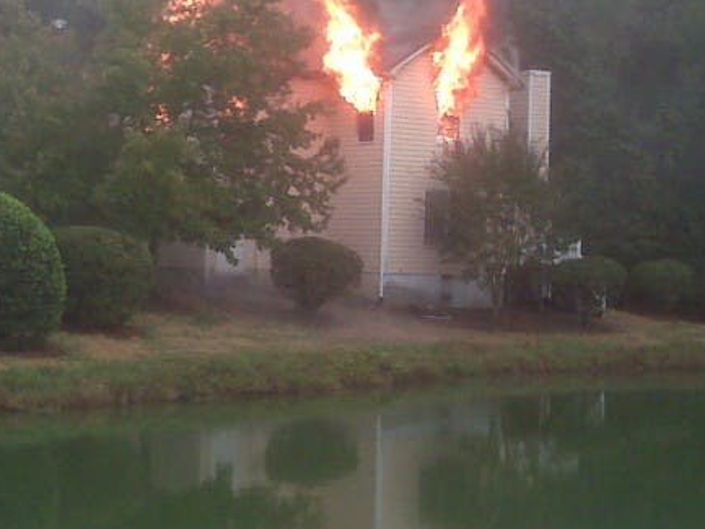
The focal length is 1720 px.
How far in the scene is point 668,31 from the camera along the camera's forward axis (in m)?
42.6

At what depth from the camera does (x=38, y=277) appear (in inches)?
1001

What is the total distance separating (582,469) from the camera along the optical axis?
761 inches

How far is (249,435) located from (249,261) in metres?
14.6

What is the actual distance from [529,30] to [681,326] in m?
10.6

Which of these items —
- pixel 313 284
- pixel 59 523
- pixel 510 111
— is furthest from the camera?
pixel 510 111

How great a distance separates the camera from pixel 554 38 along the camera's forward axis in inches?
1743

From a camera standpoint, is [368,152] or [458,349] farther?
[368,152]

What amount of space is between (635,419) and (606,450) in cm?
406

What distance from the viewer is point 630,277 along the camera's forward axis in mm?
40154

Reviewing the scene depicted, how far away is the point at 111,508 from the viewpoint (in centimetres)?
1568

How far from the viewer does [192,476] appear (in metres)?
18.1

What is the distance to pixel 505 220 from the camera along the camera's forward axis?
3444 cm

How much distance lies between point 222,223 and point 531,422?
9.28 m

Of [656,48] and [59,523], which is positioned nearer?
[59,523]

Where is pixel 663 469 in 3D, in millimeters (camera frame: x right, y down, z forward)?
(3479, 2290, 19382)

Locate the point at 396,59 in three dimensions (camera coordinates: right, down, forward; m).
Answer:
(0.92, -4.30, 35.90)

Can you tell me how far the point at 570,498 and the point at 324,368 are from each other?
456 inches

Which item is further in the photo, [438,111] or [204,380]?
[438,111]

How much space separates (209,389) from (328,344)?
3.99 m

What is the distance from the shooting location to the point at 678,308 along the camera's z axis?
4096 cm

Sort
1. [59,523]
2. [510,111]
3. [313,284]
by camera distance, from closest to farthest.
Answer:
[59,523], [313,284], [510,111]

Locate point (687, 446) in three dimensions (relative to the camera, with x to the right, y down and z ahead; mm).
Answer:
(4197, 2276, 21657)
